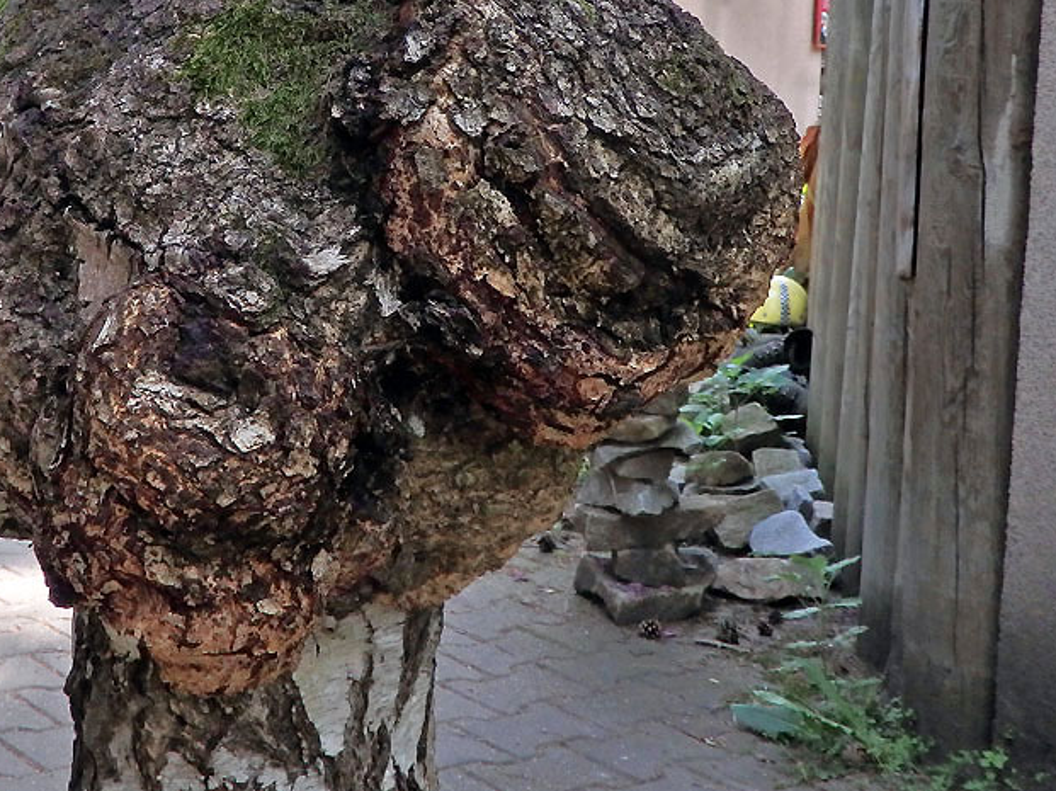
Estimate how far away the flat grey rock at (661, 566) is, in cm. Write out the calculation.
Edges: (609, 566), (713, 566)
Actual span ≈ 29.5 cm
Apparent span = 713 − 609 = 104 px
Focal length ≈ 1770 px
Distance = focal length × actual span / apparent span = 1770 × 29.5 / 104 = 502.1 cm
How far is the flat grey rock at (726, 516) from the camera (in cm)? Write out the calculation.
Edges: (684, 508), (781, 501)
Actual span ≈ 30.2 cm
Apparent span = √((781 − 684)² + (508 − 501)²) = 97 px
Distance = focal length × actual span / apparent span = 1770 × 30.2 / 97 = 551.1 cm
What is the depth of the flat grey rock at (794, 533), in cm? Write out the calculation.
Edges: (749, 549), (829, 542)
Actual span ≈ 24.2 cm
Apparent span = √((829 − 749)² + (549 − 542)²) = 80 px
Distance = focal length × actual span / apparent span = 1770 × 24.2 / 80 = 535.4 cm
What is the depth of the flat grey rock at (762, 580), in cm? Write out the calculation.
Edges: (711, 586), (814, 589)
Actual span ≈ 29.4 cm
Apparent span = √((814 − 711)² + (589 − 586)²) = 103 px
Distance = focal length × actual span / apparent span = 1770 × 29.4 / 103 = 505.2 cm
